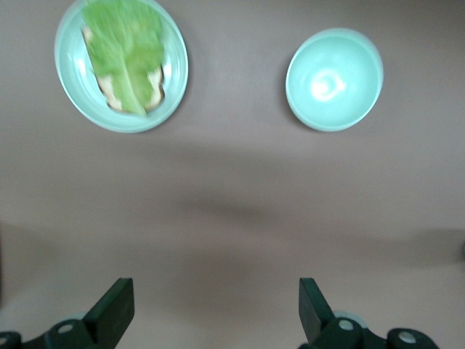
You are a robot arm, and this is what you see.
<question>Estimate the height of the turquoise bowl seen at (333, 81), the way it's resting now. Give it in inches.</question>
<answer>2.0 inches</answer>
